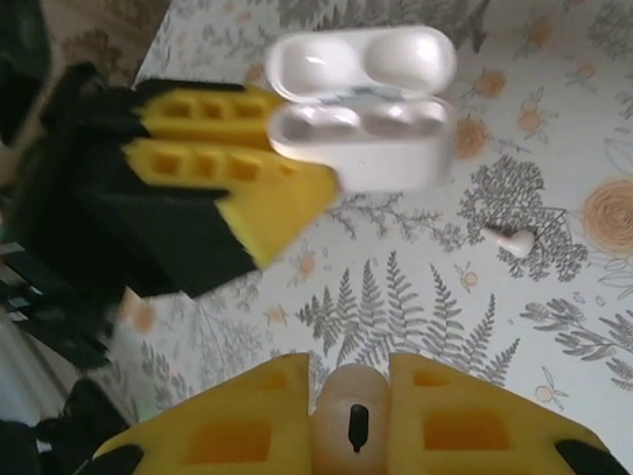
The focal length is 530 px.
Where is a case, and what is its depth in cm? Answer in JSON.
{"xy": [366, 126], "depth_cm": 17.0}
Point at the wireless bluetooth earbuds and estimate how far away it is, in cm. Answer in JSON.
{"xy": [354, 432], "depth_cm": 7.9}
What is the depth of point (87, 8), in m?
0.600
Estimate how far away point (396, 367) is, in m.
0.086
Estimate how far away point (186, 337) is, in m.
0.444
